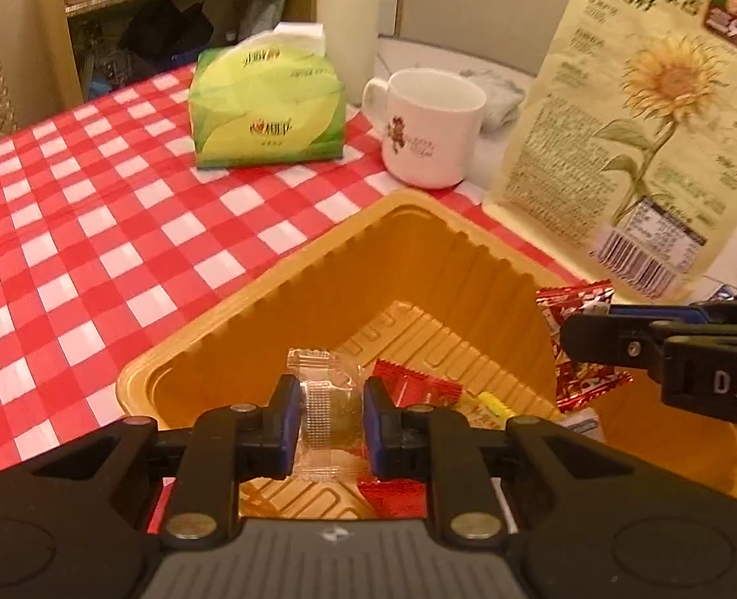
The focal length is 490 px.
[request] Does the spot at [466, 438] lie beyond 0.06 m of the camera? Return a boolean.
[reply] True
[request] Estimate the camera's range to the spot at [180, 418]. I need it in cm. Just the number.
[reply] 21.6
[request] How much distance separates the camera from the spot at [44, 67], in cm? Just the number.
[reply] 94.5
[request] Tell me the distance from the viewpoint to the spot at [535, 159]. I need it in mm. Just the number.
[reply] 361
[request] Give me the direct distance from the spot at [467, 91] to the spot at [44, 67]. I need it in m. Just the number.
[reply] 1.151
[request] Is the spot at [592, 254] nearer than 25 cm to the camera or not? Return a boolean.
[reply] False
